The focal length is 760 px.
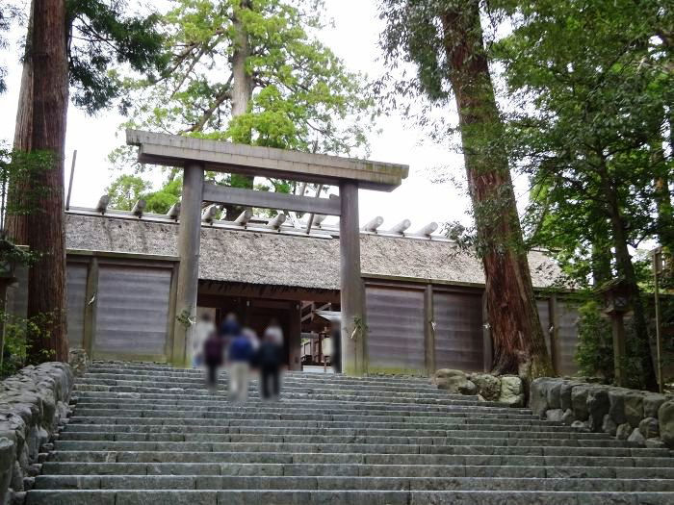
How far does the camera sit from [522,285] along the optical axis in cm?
1748

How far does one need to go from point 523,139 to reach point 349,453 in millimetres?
5640

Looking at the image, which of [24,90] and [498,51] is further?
[24,90]

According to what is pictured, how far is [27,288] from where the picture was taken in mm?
14180

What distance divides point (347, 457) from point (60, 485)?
3.34 meters

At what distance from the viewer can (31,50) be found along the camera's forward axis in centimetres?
1588

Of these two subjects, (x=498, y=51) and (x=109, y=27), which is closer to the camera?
(x=498, y=51)

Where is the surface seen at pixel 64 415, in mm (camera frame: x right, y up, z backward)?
(-3597, -2152, -10023)

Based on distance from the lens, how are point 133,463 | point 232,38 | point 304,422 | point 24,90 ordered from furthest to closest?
point 24,90 > point 304,422 > point 133,463 > point 232,38

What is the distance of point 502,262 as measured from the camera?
693 inches

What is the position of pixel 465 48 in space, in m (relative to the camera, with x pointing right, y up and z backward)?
(2.91, 4.62, -17.17)

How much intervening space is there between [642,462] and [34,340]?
10299mm

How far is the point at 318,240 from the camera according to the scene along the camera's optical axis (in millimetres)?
25531

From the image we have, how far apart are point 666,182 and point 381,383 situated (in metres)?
7.06

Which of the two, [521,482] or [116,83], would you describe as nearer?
[521,482]

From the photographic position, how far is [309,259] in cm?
2414

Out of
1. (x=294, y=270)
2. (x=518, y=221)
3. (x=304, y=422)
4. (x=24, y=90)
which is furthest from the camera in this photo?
(x=294, y=270)

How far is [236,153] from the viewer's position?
12672 mm

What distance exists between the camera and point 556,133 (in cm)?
1060

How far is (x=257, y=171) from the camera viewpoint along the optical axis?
13.8 m

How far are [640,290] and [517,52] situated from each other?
6517 millimetres

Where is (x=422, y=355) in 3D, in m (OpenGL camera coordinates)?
(2.03, -2.45, -18.05)

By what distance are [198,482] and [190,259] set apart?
7.46 meters
